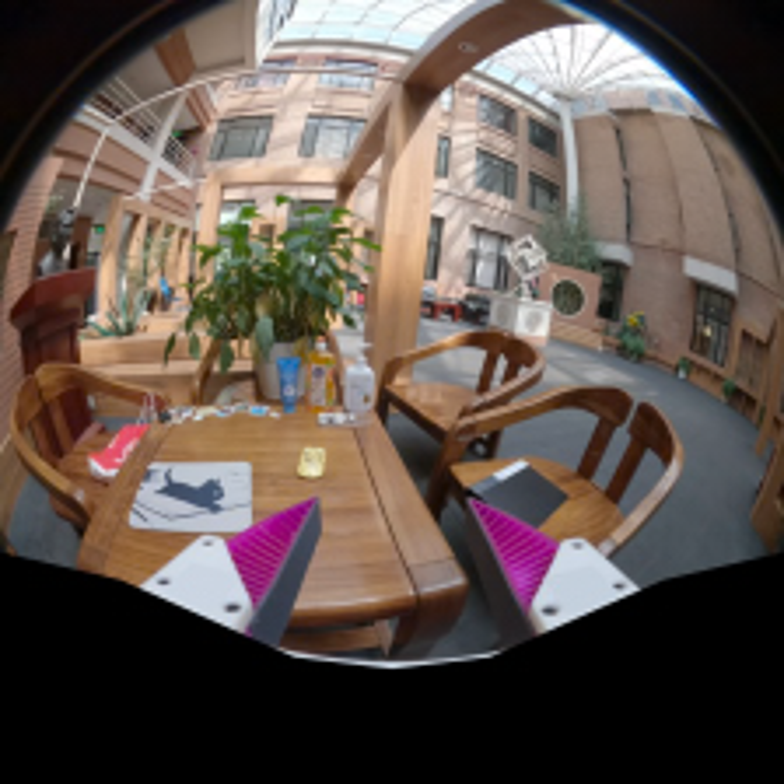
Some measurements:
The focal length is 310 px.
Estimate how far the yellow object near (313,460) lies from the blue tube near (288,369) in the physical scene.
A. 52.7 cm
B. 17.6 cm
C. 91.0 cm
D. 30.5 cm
D
